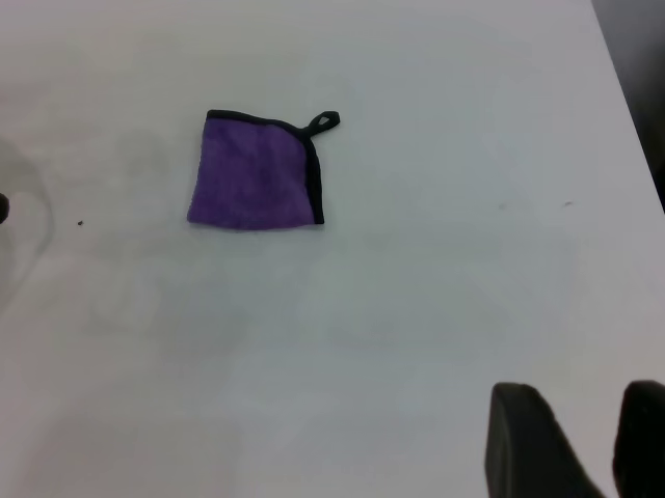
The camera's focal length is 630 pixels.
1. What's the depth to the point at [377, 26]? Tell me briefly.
From the viewpoint of this photo, the point at [377, 26] is 69.4 cm away.
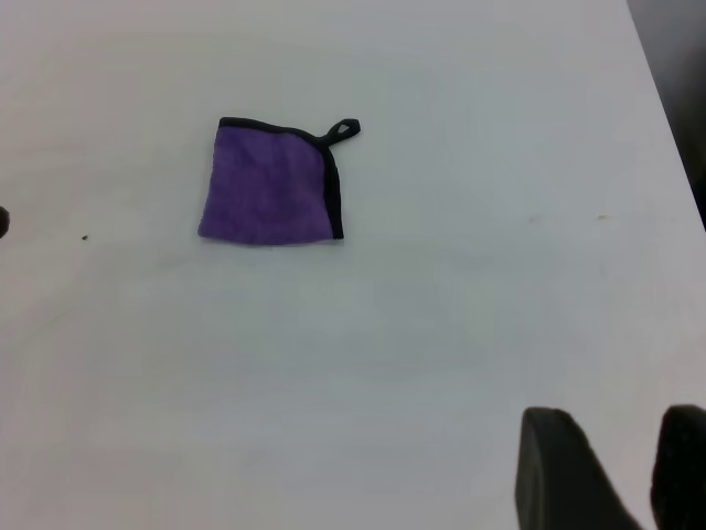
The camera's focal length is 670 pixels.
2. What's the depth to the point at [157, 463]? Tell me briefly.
From the viewpoint of this photo, the point at [157, 463] is 46.3 cm away.
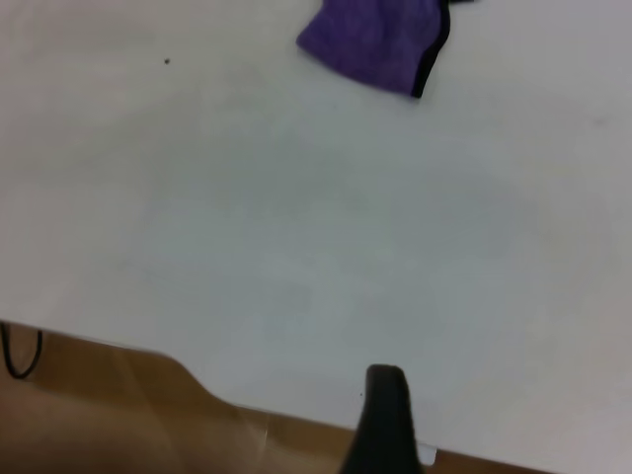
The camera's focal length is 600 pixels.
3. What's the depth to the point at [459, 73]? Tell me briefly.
From the viewpoint of this photo, the point at [459, 73] is 52.5 cm away.
